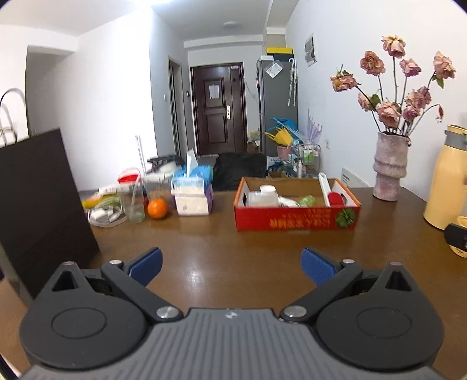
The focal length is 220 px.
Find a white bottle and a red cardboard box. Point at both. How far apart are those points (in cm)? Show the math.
White bottle: pixel (264, 197), depth: about 59.7 cm
Red cardboard box: pixel (292, 220), depth: about 52.3 cm
Gap across the image: about 8.2 cm
Depth gap = 59.7 - 52.3 = 7.4 cm
Straight-line distance = sqrt(gap across the image^2 + depth gap^2) = sqrt(8.2^2 + 7.4^2) = 11.0 cm
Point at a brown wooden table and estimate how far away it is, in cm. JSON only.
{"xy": [221, 263], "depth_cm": 44.2}
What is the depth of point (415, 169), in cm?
72.9
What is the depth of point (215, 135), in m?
4.798
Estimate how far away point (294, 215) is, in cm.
51.6
